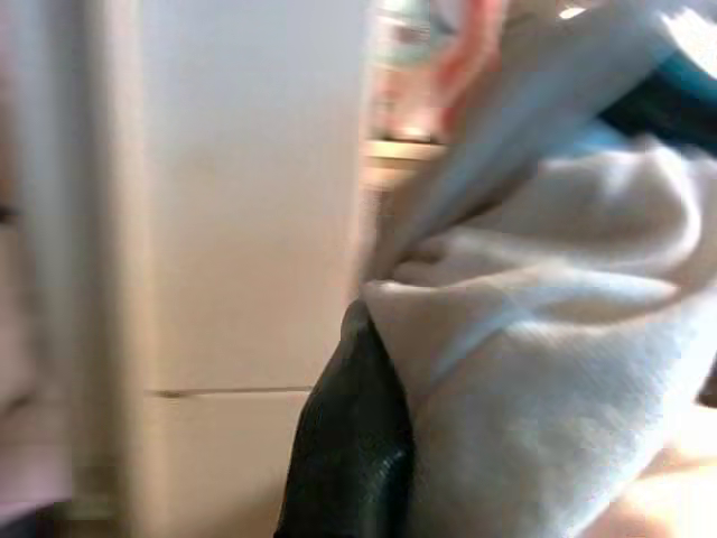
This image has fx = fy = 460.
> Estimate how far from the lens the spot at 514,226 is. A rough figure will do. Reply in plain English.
I'd say 8 cm.
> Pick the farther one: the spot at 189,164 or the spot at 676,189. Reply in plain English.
The spot at 189,164, by depth.
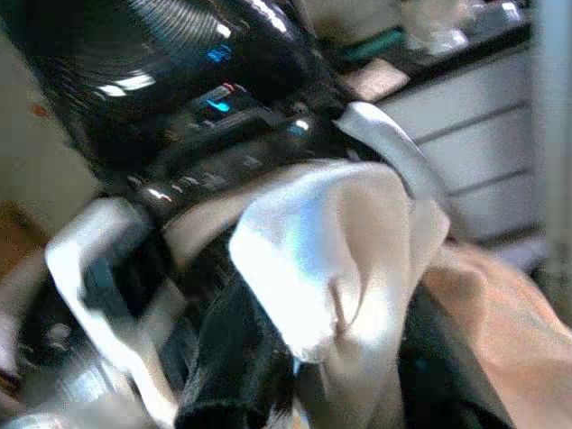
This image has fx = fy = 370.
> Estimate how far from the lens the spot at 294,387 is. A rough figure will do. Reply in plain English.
I'd say 6 cm.
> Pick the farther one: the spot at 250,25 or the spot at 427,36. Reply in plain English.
The spot at 427,36, by depth.
